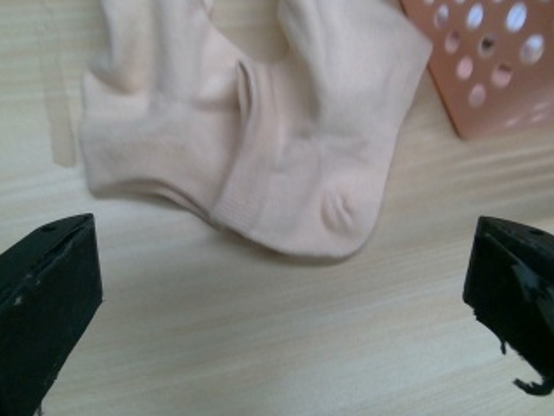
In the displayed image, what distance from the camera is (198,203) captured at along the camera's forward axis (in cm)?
16.4

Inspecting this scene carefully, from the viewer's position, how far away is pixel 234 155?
0.515ft

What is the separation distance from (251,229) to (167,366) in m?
0.06

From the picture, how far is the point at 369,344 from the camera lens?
163mm

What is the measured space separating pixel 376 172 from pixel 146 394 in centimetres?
13.8

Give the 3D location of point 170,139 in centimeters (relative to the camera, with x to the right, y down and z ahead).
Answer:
(-4.7, -3.0, 16.2)

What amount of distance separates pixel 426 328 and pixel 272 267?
0.241 ft

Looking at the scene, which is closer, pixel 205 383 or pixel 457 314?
pixel 205 383

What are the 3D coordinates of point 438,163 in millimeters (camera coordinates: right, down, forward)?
(81, -22, 196)

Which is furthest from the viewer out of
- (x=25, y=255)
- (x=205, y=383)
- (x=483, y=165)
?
(x=483, y=165)

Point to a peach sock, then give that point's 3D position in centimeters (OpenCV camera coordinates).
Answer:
[253,130], at (-1.0, -3.2, 15.7)

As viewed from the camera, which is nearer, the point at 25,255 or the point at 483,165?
the point at 25,255

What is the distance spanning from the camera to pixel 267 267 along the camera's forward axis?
164mm

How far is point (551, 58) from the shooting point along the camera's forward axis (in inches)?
5.73

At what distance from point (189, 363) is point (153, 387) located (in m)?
0.02

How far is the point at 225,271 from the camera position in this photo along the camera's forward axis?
0.16 m

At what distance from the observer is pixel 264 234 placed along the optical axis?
16.1 cm

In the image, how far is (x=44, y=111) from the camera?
0.533 ft
